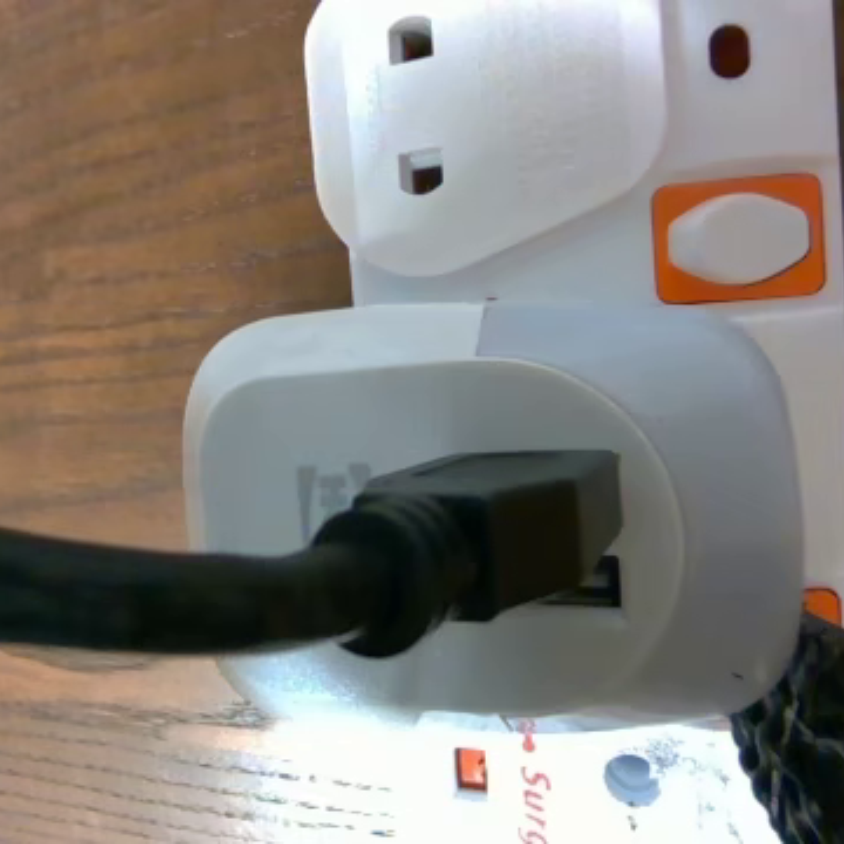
Question: am I lined up on the white adapter at pixel (577, 165) to within 0.038 m
Answer: no

Question: how far forward must the claw go to be level with the white adapter at pixel (577, 165)
I need it in meters.
Answer: roughly 0.030 m

